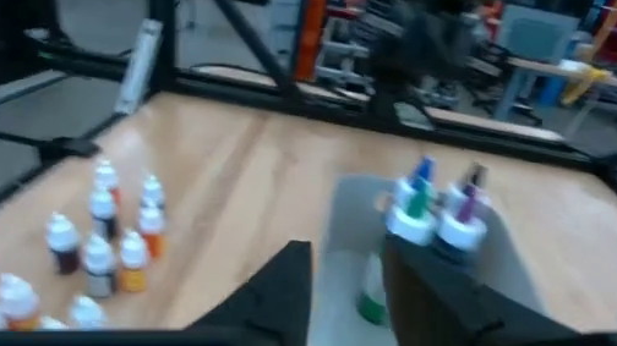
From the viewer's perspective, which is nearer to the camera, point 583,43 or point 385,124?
point 385,124

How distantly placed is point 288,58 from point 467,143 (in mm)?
2091

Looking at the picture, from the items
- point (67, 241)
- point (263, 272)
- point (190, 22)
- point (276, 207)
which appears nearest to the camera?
point (263, 272)

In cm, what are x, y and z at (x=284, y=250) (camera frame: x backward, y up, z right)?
(-9.4, -1.8, -0.6)

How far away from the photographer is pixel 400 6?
433 mm

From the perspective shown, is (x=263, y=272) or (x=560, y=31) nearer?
(x=263, y=272)

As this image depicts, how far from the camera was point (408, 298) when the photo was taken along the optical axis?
0.084 meters

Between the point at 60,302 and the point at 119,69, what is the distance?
477 millimetres

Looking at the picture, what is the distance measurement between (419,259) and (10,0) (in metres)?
0.742

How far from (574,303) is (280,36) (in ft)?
8.081

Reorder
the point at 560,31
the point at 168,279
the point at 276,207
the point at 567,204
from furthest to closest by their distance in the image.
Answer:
the point at 560,31, the point at 567,204, the point at 276,207, the point at 168,279

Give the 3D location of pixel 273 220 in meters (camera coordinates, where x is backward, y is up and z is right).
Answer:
(-0.395, -0.048, -0.035)

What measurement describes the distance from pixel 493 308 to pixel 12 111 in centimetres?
274.8

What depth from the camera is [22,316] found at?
0.232 metres

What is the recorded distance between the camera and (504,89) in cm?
237.6

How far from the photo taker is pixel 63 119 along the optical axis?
2.206 meters

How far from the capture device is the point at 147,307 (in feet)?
0.923

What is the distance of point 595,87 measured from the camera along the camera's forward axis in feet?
6.610

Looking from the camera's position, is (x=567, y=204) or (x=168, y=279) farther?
(x=567, y=204)

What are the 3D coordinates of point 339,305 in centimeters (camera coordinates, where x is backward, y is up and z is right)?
(-31.1, -10.5, 2.5)

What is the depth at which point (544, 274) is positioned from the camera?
388mm

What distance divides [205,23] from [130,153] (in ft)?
14.254

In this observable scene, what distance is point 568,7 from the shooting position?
3.943 meters
